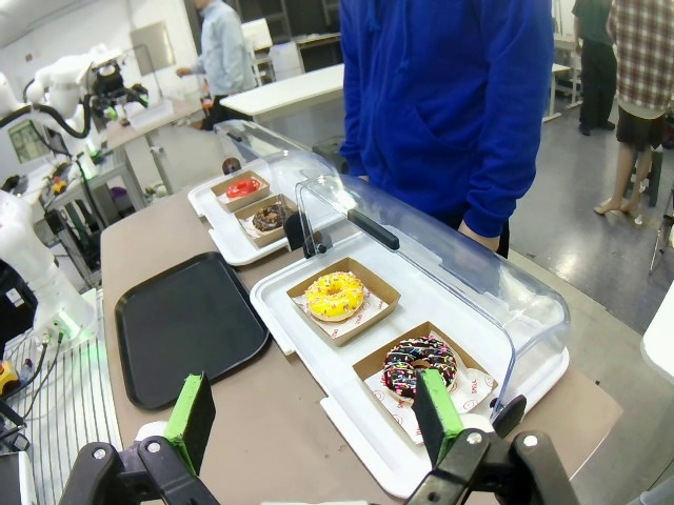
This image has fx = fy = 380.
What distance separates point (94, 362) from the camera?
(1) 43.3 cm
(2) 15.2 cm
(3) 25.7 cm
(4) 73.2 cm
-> 4
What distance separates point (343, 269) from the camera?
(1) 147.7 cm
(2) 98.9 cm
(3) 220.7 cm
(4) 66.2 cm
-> 4
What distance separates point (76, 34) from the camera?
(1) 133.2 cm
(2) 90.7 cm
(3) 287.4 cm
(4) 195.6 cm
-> 3
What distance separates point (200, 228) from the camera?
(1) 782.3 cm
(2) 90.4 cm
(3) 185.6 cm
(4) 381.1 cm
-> 2
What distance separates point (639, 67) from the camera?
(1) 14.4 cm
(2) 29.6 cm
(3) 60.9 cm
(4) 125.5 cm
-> 4
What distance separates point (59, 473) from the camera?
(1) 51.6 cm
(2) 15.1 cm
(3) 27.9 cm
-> 1
